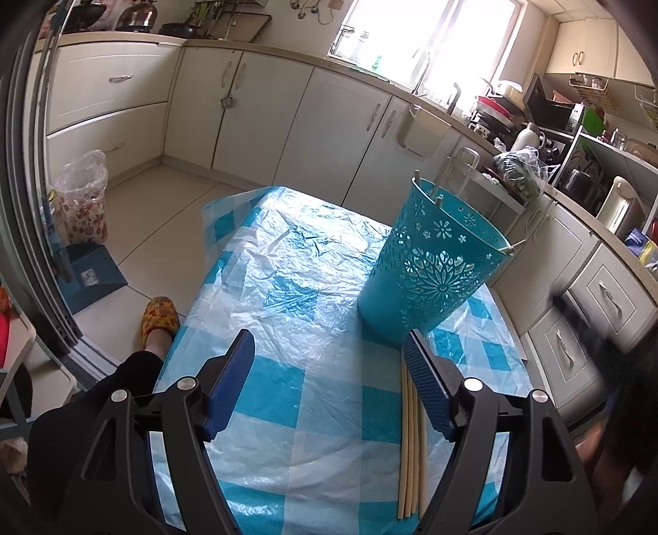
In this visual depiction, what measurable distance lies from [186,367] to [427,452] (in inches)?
8.70

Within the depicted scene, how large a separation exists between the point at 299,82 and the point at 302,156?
370 millimetres

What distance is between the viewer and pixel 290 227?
0.365m

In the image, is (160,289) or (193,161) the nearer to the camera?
(160,289)

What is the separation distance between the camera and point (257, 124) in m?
1.041

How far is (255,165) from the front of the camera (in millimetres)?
1173

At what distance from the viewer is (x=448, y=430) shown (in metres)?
0.060

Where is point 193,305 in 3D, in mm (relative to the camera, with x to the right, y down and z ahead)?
(-121, 34, 206)

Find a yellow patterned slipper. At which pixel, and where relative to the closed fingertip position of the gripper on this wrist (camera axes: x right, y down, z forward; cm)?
[158,319], offset (-40.6, 9.0, 37.6)

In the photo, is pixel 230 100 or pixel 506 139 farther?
pixel 506 139

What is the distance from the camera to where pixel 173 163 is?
118.1 cm

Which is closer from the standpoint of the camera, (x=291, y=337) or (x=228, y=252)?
(x=291, y=337)

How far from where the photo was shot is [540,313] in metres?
0.664

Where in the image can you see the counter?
(596, 228)

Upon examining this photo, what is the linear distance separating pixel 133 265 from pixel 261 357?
0.772 meters

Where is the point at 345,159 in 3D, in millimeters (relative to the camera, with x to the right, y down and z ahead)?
(87, -506, 1109)

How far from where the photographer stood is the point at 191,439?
0.156ft

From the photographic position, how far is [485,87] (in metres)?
1.119

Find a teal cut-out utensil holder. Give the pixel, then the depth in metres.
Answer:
[436,268], 0.204 metres

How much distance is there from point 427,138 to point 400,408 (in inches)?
40.15
